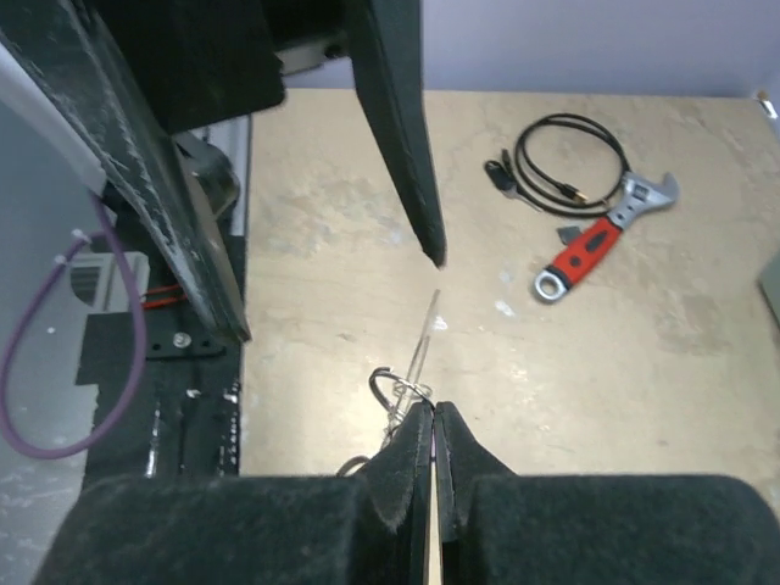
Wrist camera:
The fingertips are 309 mm off the work surface.
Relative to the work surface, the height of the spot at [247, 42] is 349 mm.
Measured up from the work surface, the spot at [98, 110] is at 363 mm.
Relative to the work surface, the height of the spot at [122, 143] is 358 mm.
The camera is 449 mm above the work surface.
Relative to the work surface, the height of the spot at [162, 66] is 345 mm.
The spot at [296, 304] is 0 mm above the work surface.
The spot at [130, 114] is 361 mm above the work surface.
